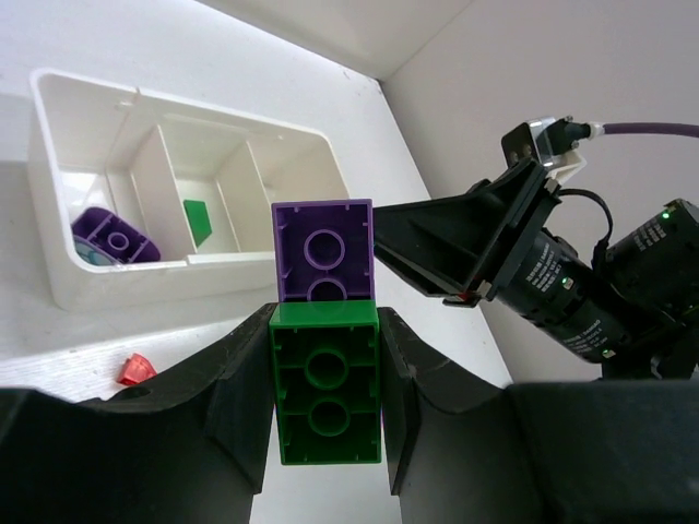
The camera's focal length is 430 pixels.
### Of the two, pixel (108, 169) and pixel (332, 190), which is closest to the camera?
Pixel (108, 169).

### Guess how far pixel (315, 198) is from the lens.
46.3 centimetres.

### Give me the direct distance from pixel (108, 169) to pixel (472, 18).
70.6 centimetres.

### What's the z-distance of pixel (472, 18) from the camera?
77.8 centimetres.

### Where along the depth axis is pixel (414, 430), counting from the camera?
6.7 centimetres.

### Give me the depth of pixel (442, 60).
82.0 centimetres.

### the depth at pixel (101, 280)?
24.9 centimetres.

